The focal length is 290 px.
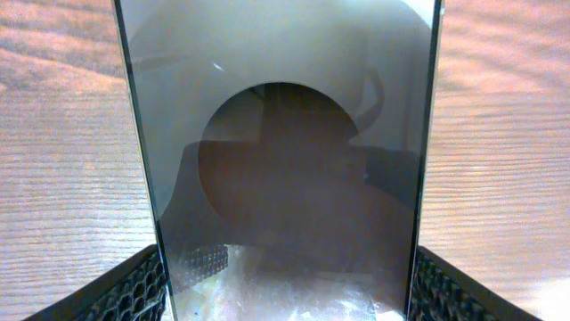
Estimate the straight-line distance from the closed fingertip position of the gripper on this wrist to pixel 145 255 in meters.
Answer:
0.043

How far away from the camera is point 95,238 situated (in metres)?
0.172

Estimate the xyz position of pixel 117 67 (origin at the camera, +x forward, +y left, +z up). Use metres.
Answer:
(0.158, 0.094, 0.051)

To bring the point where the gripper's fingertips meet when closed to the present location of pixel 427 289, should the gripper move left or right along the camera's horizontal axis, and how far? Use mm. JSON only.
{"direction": "right", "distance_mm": 42}

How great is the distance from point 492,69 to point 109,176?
0.830 feet

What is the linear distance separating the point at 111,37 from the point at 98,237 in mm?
115

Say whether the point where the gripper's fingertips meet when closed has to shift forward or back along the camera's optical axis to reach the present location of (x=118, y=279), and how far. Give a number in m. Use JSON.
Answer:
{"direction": "back", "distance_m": 0.023}

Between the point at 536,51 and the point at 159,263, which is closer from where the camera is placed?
the point at 159,263

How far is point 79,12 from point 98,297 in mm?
154

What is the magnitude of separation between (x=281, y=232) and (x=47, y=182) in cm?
15.3

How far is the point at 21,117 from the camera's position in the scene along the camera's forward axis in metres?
0.155

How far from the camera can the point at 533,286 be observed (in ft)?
0.763

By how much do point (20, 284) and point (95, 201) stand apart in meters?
0.068

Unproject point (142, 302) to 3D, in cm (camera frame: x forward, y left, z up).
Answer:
(8.2, 4.1, -4.1)

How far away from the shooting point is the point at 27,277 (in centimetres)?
17.0

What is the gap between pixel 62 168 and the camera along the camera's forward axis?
163 mm

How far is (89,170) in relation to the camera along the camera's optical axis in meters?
0.165

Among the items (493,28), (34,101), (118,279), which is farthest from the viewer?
(493,28)

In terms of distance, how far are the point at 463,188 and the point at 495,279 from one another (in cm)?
8.5

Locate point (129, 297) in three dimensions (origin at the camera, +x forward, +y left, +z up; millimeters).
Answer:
(76, 42, -36)

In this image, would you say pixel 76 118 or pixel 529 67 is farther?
pixel 529 67

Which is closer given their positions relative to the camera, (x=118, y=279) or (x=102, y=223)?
(x=118, y=279)

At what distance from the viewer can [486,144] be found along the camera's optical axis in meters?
0.202

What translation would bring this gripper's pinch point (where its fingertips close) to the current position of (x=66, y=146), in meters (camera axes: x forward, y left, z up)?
(0.066, 0.123, 0.041)

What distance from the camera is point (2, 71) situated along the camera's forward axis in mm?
150

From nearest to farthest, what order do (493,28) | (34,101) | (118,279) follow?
(118,279)
(34,101)
(493,28)

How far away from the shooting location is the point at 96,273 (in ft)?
0.577
